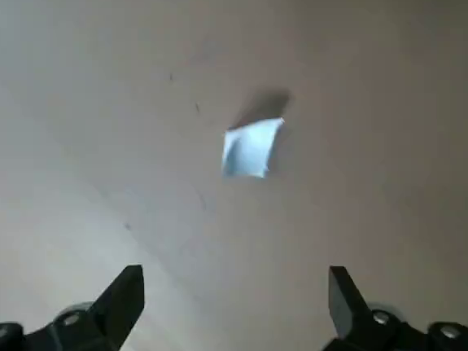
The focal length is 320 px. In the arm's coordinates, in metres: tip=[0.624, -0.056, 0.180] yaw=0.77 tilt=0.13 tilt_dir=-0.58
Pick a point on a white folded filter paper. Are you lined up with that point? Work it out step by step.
White folded filter paper: at (253, 147)
Where the gripper would land: (243, 172)
Gap right in the image ≈ 0.010 m
Gap up in the image ≈ 0.026 m
Image right, in the arm's axes = (cos(yaw), sin(yaw)) = (cos(0.77), sin(0.77)) = (0.718, 0.696)
Image up, in the arm's axes = (-sin(yaw), cos(yaw)) = (-0.696, 0.718)
Move = gap right · image right + gap up · image up = 0.010 · (0.718, 0.696) + 0.026 · (-0.696, 0.718) = (-0.011, 0.026) m
Goal = tip + move = (0.624, -0.056) + (-0.011, 0.026) = (0.613, -0.030) m
Distance to move = √((-0.011)² + 0.026²) = 0.028 m
Lined up (within 0.02 m)? 0.028 ≥ 0.02, so no
